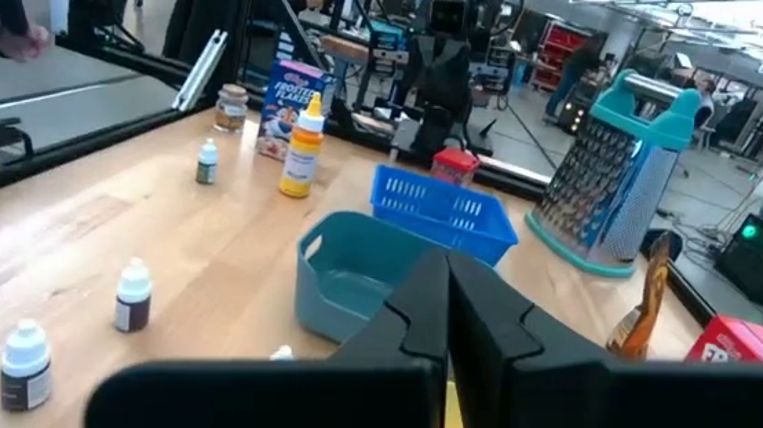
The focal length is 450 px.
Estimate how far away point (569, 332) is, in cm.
6.6
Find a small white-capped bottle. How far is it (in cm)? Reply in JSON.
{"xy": [26, 379], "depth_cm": 21.2}
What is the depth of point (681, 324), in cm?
52.1
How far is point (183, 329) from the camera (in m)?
0.29
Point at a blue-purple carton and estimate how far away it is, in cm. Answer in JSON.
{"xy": [299, 79], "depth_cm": 55.1}
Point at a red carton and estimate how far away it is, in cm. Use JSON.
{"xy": [733, 340], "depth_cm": 26.3}
